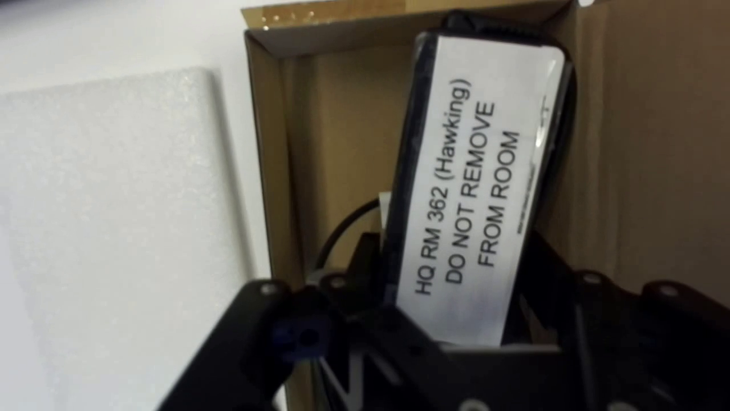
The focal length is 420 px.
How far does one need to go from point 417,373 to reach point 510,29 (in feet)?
0.35

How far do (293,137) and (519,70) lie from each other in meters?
0.11

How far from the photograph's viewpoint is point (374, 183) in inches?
7.99

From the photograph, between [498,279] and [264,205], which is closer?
[498,279]

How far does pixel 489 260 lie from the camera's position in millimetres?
137

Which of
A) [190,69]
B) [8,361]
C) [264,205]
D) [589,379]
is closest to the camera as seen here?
[589,379]

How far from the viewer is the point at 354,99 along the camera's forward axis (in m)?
0.20

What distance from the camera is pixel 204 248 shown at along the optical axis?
211 mm

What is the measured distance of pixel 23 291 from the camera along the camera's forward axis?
0.722 ft

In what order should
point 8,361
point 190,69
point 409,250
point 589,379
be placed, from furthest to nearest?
point 8,361
point 190,69
point 409,250
point 589,379

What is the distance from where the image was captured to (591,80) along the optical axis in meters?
0.17

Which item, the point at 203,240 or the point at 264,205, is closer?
the point at 264,205

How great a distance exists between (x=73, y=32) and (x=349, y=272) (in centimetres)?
17.9

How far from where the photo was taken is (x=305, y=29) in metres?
0.15

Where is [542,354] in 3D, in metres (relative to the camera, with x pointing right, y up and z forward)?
(0.039, -0.033, 0.095)

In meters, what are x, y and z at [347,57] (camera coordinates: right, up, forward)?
(-0.010, 0.069, 0.192)

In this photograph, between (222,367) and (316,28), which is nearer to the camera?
(222,367)

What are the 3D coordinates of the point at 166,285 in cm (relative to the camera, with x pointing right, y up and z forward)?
(-10.4, -4.0, 21.6)

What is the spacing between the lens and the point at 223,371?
8.7 cm

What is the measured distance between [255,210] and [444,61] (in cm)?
12.2

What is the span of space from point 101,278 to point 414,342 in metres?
0.20

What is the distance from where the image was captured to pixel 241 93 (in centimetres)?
19.8

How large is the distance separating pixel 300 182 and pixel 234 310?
0.339 ft
